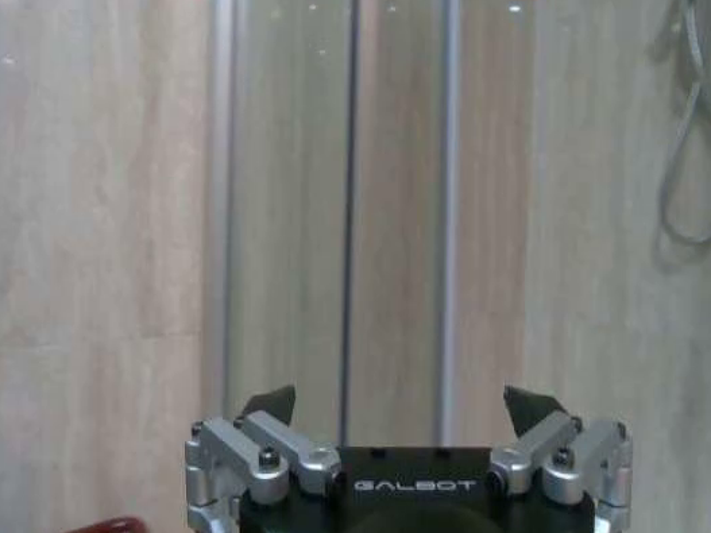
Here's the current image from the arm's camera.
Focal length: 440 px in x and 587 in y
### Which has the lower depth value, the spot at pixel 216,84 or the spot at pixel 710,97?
the spot at pixel 216,84

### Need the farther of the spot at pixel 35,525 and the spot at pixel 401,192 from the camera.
the spot at pixel 401,192

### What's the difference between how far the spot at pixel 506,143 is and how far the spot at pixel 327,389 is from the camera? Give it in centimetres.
around 28.3 cm

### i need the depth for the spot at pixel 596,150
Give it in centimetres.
around 102.0 cm

